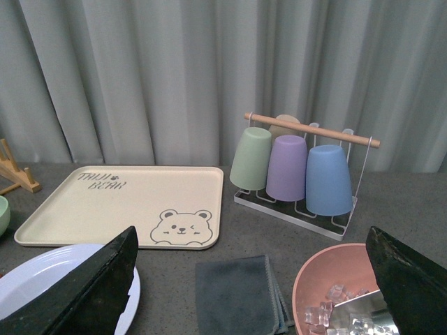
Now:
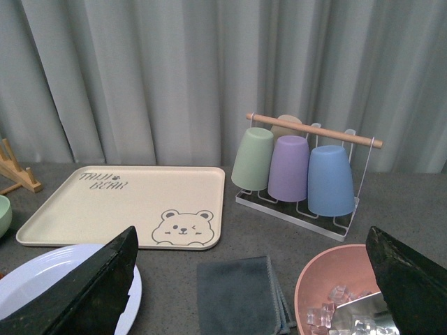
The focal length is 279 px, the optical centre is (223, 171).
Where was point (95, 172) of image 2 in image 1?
[93, 172]
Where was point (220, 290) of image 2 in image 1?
[218, 290]
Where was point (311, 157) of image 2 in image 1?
[309, 156]
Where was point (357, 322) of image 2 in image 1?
[354, 320]
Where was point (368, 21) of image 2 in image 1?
[366, 21]
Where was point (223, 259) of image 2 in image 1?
[221, 259]
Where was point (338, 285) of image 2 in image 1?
[336, 284]
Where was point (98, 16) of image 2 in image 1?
[96, 16]
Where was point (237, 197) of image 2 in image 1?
[235, 197]
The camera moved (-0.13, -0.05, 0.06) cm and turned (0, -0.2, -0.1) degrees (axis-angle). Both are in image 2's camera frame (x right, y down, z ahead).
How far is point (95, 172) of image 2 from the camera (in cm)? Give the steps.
Same point in image 1: (93, 172)
Lens distortion: small
With the camera's turn undone = (93, 172) rotated by (0, 0.2, 0.1) degrees = (94, 172)
Parallax in x = 94 − 95 = -1 px, too small to triangulate
Depth by eye ≈ 71.9 cm
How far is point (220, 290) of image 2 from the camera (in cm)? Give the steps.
Same point in image 1: (218, 290)
Lens distortion: small
With the camera's turn undone = (218, 290) rotated by (0, 0.2, 0.1) degrees = (219, 290)
Parallax in x = 219 − 220 = -1 px, too small to triangulate
Depth by eye ≈ 40.6 cm
